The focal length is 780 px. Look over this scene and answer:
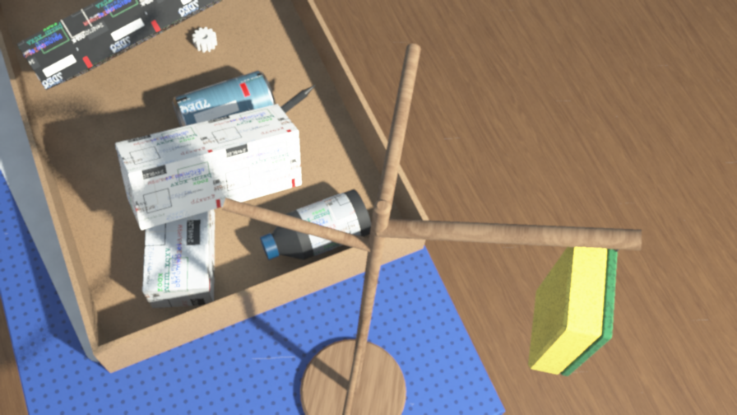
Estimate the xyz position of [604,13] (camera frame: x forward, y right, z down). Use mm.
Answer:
(2215, 666, -547)

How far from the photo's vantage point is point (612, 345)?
5.832ft

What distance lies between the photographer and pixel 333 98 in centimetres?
107.9

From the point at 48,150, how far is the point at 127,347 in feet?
1.049

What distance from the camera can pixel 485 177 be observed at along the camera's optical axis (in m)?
1.955

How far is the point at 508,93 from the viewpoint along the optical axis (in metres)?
2.074

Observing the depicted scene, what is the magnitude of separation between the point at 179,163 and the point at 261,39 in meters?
0.329

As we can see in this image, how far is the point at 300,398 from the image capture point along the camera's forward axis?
88.6 centimetres

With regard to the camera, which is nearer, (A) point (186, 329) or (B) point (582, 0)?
(A) point (186, 329)

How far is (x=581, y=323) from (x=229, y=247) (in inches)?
23.57

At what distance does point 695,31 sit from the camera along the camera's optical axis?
220.4 cm

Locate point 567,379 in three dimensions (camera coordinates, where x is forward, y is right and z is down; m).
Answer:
(1.737, 0.442, 0.380)

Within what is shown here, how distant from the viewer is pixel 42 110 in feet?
3.428

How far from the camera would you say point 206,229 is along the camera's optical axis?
3.008 feet

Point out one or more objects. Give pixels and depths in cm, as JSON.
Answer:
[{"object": "bottle", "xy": [323, 212], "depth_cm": 93.3}, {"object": "gear", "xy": [205, 39], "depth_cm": 109.2}, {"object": "sponge", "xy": [573, 310], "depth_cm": 45.5}, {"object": "can", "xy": [224, 99], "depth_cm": 99.2}]

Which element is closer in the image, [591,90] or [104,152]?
[104,152]

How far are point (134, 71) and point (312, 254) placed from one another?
38.1 cm

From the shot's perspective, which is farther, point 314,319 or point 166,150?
point 314,319
